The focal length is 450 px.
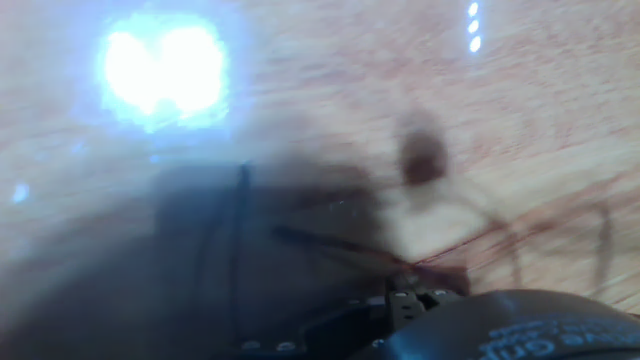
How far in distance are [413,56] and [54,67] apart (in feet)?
0.49

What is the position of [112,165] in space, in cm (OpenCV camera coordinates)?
(-8.5, -0.7, 18.1)

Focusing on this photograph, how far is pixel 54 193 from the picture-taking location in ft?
0.58

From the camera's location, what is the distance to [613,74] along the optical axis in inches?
9.84

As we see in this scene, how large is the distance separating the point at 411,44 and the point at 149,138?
12.4 centimetres

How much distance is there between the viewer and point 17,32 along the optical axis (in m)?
0.17

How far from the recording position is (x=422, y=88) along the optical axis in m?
0.22

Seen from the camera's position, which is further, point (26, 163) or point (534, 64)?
point (534, 64)

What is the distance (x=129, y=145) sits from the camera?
0.598 feet

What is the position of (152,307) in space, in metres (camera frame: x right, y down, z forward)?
(-0.074, 0.053, 0.193)

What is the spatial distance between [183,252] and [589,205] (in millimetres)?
220

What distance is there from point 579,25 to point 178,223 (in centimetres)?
22.5

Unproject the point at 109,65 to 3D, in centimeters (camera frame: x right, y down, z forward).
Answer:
(-8.4, -4.5, 17.6)

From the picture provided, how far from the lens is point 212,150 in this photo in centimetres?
19.2

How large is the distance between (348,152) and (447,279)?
86 millimetres

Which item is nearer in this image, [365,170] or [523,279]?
[365,170]

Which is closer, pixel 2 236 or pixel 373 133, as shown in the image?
pixel 2 236

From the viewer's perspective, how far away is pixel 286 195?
0.20 m

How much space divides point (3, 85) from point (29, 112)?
0.042ft

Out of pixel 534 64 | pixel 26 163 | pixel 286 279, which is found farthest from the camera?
pixel 534 64

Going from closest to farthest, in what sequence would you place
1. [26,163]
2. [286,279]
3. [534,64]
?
1. [26,163]
2. [286,279]
3. [534,64]

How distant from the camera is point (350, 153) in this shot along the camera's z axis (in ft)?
0.69

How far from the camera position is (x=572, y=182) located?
25.1cm
